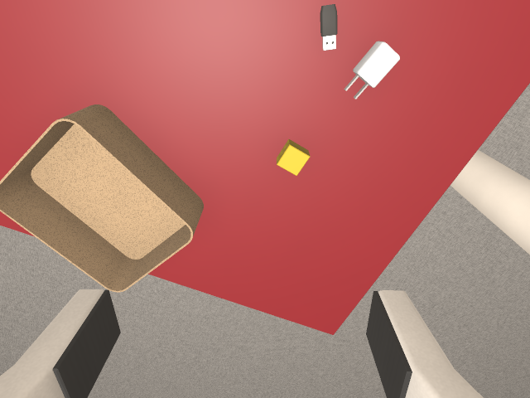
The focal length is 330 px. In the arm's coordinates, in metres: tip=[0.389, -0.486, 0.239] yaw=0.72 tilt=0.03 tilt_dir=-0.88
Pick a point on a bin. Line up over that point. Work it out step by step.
Bin: pixel (101, 198)
Spot straight below the gripper: (261, 120)
Offset right in the image ≈ -0.191 m
Offset up in the image ≈ -0.092 m
Image right, in the arm's axes = (cos(yaw), sin(yaw)) = (cos(0.72), sin(0.72)) = (0.752, 0.659)
Image up, in the arm's axes = (-sin(yaw), cos(yaw)) = (-0.659, 0.752)
Move = offset right * image right + offset up * image up = -0.191 * (0.752, 0.659) + (-0.092) * (-0.659, 0.752) = (-0.083, -0.195) m
New position = tip + move = (0.389, -0.486) + (-0.083, -0.195) = (0.306, -0.681) m
Distance to move = sqrt((-0.083)^2 + (-0.195)^2) = 0.212 m
Lined up before the move (within 0.02 m)? 0.212 >= 0.02, so no
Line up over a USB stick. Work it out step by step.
USB stick: pixel (329, 26)
Spot straight below the gripper: (261, 120)
Offset right in the image ≈ 0.063 m
Offset up in the image ≈ 0.087 m
Image right, in the arm's axes = (cos(yaw), sin(yaw)) = (cos(0.72), sin(0.72)) = (0.752, 0.659)
Image up, in the arm's axes = (-sin(yaw), cos(yaw)) = (-0.659, 0.752)
Move = offset right * image right + offset up * image up = 0.063 * (0.752, 0.659) + 0.087 * (-0.659, 0.752) = (-0.010, 0.107) m
New position = tip + move = (0.389, -0.486) + (-0.010, 0.107) = (0.379, -0.379) m
Distance to move = sqrt((-0.010)^2 + 0.107^2) = 0.107 m
Lined up before the move (within 0.02 m)? 0.107 >= 0.02, so no
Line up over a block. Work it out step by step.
Block: pixel (292, 157)
Spot straight below the gripper: (261, 120)
Offset right in the image ≈ 0.033 m
Offset up in the image ≈ -0.034 m
Image right, in the arm's axes = (cos(yaw), sin(yaw)) = (cos(0.72), sin(0.72)) = (0.752, 0.659)
Image up, in the arm's axes = (-sin(yaw), cos(yaw)) = (-0.659, 0.752)
Move = offset right * image right + offset up * image up = 0.033 * (0.752, 0.659) + (-0.034) * (-0.659, 0.752) = (0.047, -0.004) m
New position = tip + move = (0.389, -0.486) + (0.047, -0.004) = (0.436, -0.490) m
Distance to move = sqrt(0.047^2 + (-0.004)^2) = 0.047 m
Lined up before the move (within 0.02 m)? 0.047 >= 0.02, so no
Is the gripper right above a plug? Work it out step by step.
Plug: pixel (374, 65)
Spot straight below the gripper: (261, 120)
Offset right in the image ≈ 0.103 m
Offset up in the image ≈ 0.056 m
Image right, in the arm's axes = (cos(yaw), sin(yaw)) = (cos(0.72), sin(0.72)) = (0.752, 0.659)
Image up, in the arm's axes = (-sin(yaw), cos(yaw)) = (-0.659, 0.752)
Move = offset right * image right + offset up * image up = 0.103 * (0.752, 0.659) + 0.056 * (-0.659, 0.752) = (0.041, 0.110) m
New position = tip + move = (0.389, -0.486) + (0.041, 0.110) = (0.430, -0.376) m
Distance to move = sqrt(0.041^2 + 0.110^2) = 0.117 m
Lined up (within 0.02 m)? 0.117 >= 0.02, so no
